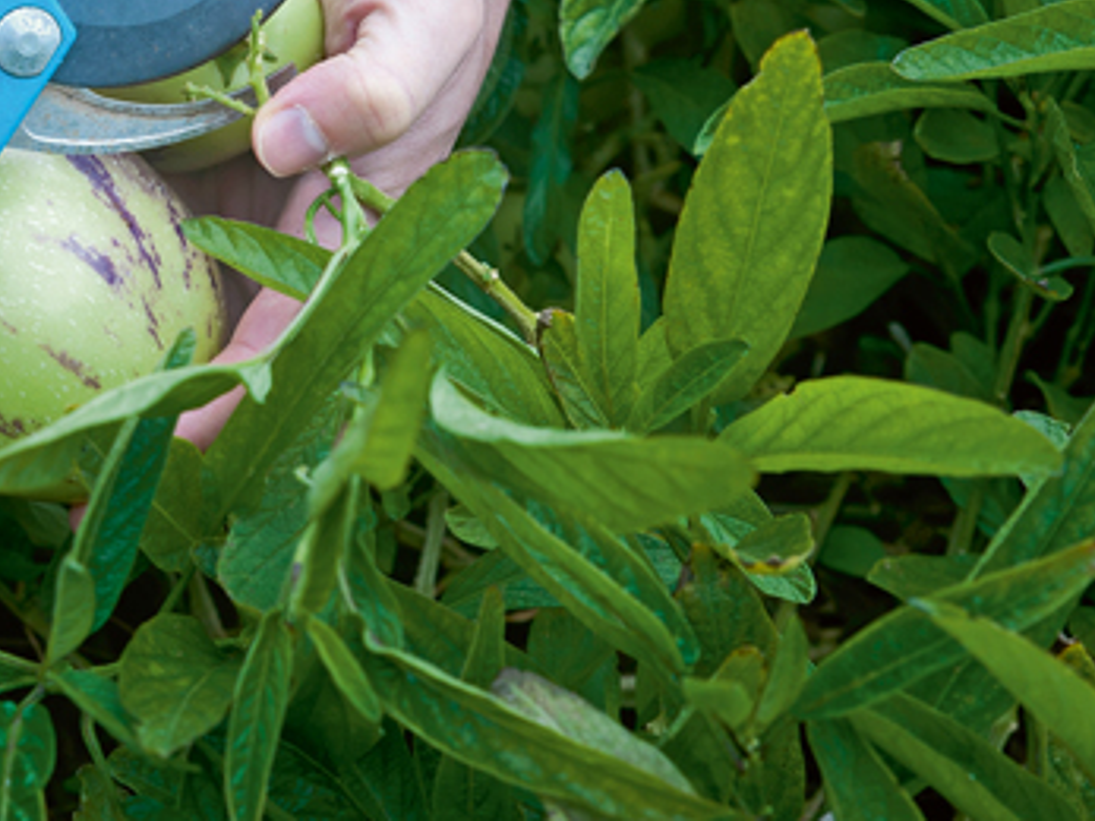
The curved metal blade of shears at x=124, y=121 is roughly 0.013 m across.
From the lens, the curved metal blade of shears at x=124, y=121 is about 0.528 m away.
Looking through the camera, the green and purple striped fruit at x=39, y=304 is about 0.507 m away.
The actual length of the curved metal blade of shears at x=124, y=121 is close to 0.069 m.
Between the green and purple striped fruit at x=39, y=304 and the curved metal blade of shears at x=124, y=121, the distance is 0.051 m.
